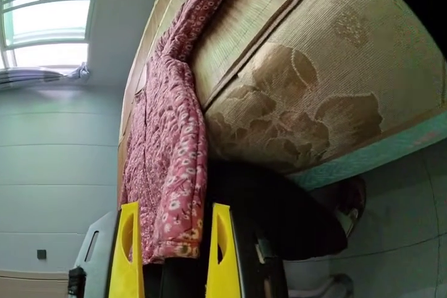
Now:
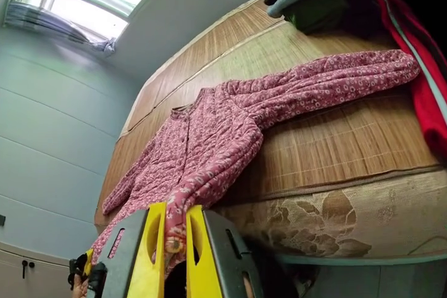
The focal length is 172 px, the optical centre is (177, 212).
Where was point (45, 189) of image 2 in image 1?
[73, 214]
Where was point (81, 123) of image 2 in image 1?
[86, 146]
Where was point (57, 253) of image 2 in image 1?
hidden
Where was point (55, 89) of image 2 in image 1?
[52, 127]
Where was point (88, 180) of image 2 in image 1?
[109, 194]
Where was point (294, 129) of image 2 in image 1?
[209, 35]
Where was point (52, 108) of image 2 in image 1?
[55, 144]
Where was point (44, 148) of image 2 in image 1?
[61, 180]
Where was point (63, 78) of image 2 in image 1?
[55, 114]
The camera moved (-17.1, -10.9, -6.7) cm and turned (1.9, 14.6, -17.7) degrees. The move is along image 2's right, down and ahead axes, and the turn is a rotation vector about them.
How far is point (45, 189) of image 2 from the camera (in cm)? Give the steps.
Same point in image 1: (73, 214)
Lens distortion: too large to triangulate
Depth ≈ 149.5 cm
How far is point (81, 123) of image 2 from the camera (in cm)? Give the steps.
Same point in image 1: (86, 146)
Lens distortion: too large to triangulate
Depth ≈ 173.4 cm
